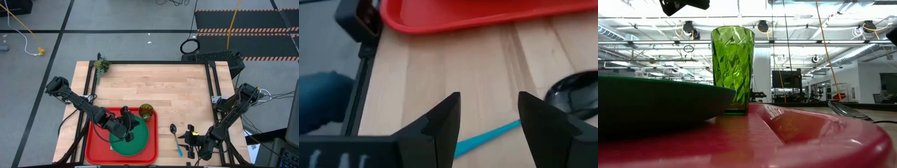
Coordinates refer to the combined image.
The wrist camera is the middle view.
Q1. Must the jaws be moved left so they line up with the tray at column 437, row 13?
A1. yes

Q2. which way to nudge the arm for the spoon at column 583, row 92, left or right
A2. Aligning the TCP with the spoon at column 583, row 92 requires a shift to the right.

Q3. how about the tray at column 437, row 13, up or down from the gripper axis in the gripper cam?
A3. From the wrist cam's viewpoint, getting the tool on the tray at column 437, row 13 means going up.

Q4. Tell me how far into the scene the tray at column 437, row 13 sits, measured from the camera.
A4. The camera sees the tray at column 437, row 13 at a depth of 0.26 m.

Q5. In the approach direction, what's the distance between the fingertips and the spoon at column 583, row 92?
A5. The fingertips would draw level with the spoon at column 583, row 92 after a forward move of 0.04 m.

